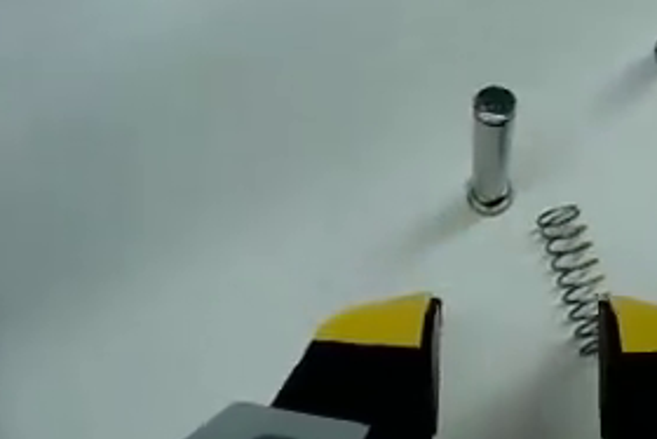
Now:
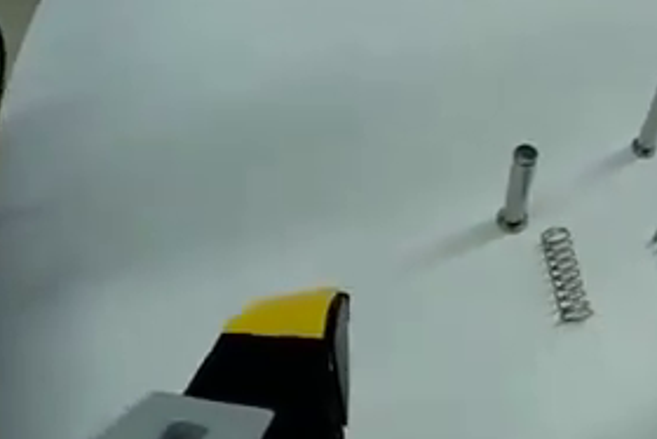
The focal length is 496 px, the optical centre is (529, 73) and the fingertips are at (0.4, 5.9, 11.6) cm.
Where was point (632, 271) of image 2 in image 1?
out of view
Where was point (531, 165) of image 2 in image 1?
[505, 120]
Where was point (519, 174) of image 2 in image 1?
[489, 136]
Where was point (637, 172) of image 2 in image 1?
out of view
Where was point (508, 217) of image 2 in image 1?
[482, 194]
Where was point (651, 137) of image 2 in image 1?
out of view
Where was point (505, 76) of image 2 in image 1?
out of view
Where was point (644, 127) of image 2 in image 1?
out of view
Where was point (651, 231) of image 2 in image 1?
out of view
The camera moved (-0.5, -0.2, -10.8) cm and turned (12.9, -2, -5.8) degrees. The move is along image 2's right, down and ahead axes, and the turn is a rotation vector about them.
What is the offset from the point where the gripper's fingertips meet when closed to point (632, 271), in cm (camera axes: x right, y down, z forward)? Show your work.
In image 1: out of view, so can't triangulate
Depth: about 25.5 cm
Right of the camera: about 5.7 cm
Down from the camera: about 10.9 cm
Offset = (right, down, depth) - fingertips = (5.7, 10.9, 25.5) - (0.4, 5.9, 11.6) = (5.3, 5.0, 13.9) cm
Would closing now pinch that exact spot? no
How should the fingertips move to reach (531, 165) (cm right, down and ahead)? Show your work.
In image 1: (505, 120)
Lens distortion: small
Without the rotation = (505, 120) rotated by (-12.9, 2, 5.8) degrees = (511, 235)
Parallax in y = 235 - 165 = 70 px
Pixels from centre = 235 - 73 = 162 px
Depth = (focal length * move down - pixels from centre * move ahead) / parallax = (496 * (-0.2) - 162 * (-10.8)) / 70 = (-99.2 - (-1749.6)) / 70 = 1650.4 / 70 = 23.6 cm
Right of the camera = (x - centre x) * depth / focal length = (531 - 529) * 23.6 / 496 = 0.1 cm
Down from the camera = (y - centre y) * depth / focal length = (165 - 73) * 23.6 / 496 = 4.4 cm
Offset = (right, down, depth) - fingertips = (0.1, 4.4, 23.6) - (0.4, 5.9, 11.6) = (-0.3, -1.5, 12.0) cm
Would closing now pinch that exact spot? no
